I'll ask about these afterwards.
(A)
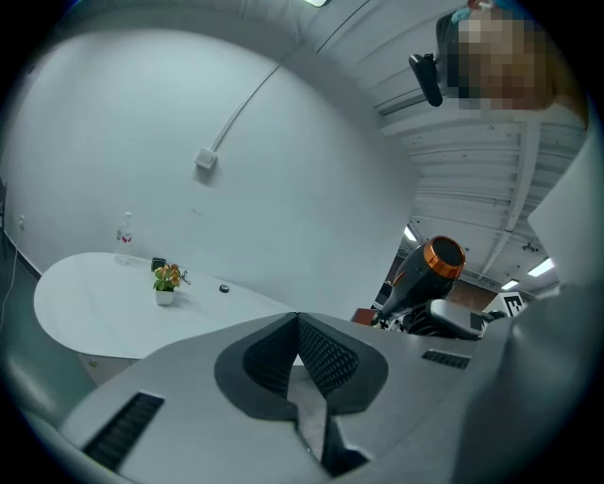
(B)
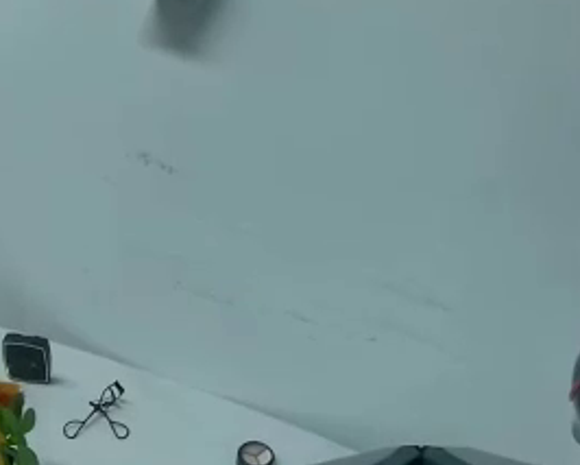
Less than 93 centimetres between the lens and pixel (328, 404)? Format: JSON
{"value": true}

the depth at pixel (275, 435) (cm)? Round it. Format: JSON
{"value_cm": 46}

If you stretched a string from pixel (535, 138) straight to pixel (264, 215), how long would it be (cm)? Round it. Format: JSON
{"value_cm": 40}

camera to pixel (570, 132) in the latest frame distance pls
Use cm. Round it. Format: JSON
{"value_cm": 37}

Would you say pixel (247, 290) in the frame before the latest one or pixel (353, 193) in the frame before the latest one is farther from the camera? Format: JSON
{"value": "pixel (353, 193) in the frame before the latest one"}

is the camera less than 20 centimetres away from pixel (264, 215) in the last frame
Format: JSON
{"value": false}

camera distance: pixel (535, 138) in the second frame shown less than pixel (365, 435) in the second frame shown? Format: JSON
{"value": true}

